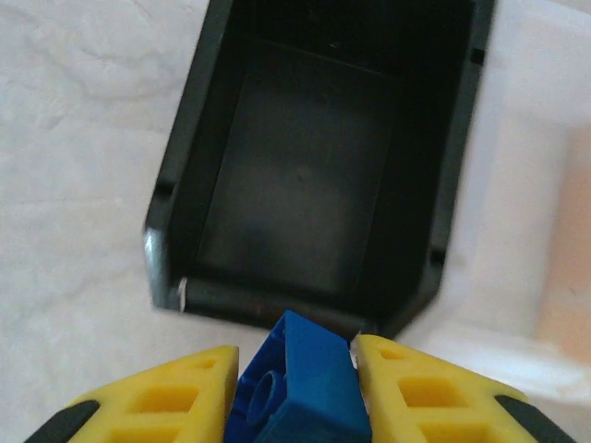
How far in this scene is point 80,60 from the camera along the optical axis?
0.709 feet

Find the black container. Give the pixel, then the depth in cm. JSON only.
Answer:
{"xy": [314, 185], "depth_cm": 22.2}

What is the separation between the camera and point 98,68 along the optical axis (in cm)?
21.7

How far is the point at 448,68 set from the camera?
17.3 centimetres

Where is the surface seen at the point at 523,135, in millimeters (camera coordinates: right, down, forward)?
(155, -58, 238)

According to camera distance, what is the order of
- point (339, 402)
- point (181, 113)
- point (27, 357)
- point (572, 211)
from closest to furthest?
point (339, 402)
point (181, 113)
point (27, 357)
point (572, 211)

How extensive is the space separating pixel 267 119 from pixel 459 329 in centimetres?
17.7

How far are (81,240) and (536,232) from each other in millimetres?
284

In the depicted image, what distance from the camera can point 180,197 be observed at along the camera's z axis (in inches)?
5.72

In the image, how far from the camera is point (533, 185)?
0.237m

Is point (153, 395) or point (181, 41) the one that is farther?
point (181, 41)

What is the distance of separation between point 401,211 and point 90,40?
21.0 centimetres

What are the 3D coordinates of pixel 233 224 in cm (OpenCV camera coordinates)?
(-3.4, 0.1, 21.5)

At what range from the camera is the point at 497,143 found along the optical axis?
236 mm

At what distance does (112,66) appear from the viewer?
21.8cm

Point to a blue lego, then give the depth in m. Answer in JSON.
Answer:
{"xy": [300, 374], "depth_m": 0.066}

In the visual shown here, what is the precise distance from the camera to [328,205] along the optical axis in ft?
0.728

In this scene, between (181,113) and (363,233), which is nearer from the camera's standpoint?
(181,113)

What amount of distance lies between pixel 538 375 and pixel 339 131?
0.174m
